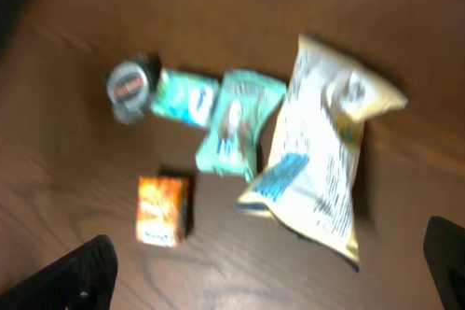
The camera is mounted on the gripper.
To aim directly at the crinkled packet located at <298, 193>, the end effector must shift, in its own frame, down.
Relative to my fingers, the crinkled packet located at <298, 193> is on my right.
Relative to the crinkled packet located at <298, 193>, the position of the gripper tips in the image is lower.
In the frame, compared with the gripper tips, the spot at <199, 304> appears lower.
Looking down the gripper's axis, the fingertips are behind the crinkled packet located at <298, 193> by 16 centimeters.
